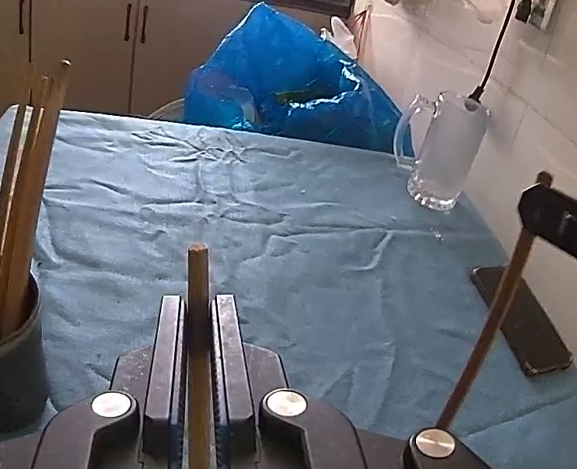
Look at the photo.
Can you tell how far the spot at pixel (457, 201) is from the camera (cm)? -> 70.1 cm.
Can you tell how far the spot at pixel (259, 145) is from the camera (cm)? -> 67.9 cm.
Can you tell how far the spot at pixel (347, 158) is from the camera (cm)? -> 72.1 cm.
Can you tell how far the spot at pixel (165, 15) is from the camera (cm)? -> 138.8 cm.
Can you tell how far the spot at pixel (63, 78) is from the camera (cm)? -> 23.2 cm.
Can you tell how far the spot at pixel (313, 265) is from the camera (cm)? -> 49.9 cm.
